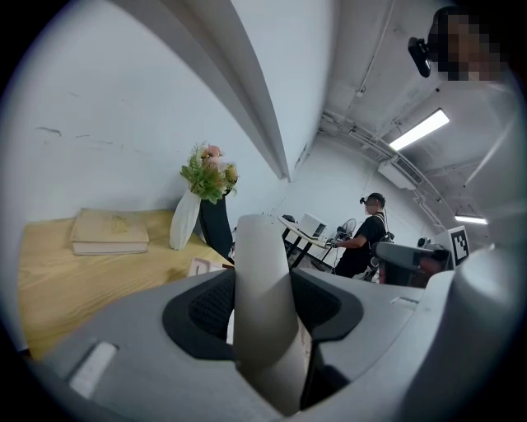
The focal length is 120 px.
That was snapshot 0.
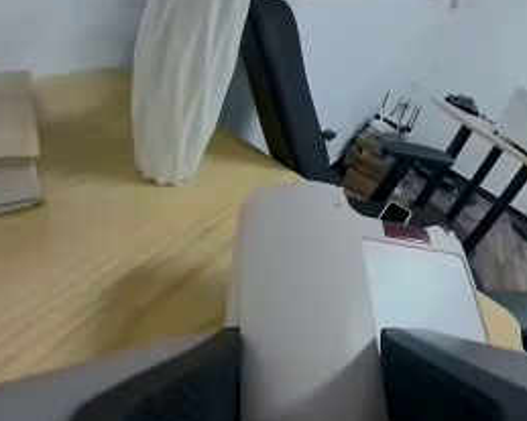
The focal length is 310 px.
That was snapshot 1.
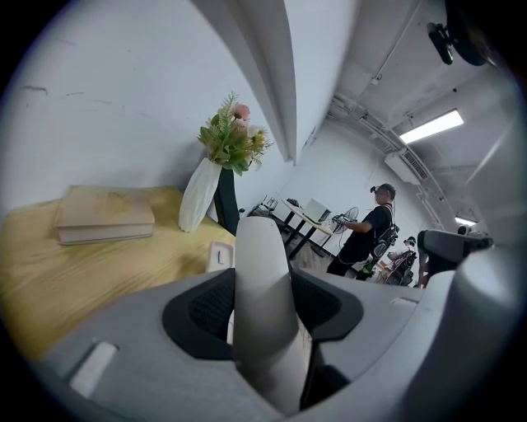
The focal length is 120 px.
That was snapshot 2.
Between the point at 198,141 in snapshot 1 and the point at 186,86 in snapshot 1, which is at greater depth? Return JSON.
{"result": "point at 198,141 in snapshot 1"}
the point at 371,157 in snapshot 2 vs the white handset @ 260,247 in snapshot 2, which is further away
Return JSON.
{"result": "point at 371,157 in snapshot 2"}
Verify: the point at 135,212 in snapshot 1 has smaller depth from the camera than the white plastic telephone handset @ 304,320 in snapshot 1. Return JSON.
{"result": false}
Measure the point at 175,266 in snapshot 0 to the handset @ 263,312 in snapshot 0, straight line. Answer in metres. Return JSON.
{"result_m": 0.36}
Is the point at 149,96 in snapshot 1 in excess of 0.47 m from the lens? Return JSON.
{"result": false}
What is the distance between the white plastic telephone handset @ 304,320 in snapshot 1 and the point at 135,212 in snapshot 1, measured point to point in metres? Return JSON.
{"result_m": 0.18}
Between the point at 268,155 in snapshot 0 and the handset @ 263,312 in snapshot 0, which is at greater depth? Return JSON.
{"result": "point at 268,155 in snapshot 0"}
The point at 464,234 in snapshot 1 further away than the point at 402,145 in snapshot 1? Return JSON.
{"result": true}
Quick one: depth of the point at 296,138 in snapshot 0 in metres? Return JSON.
{"result_m": 1.40}
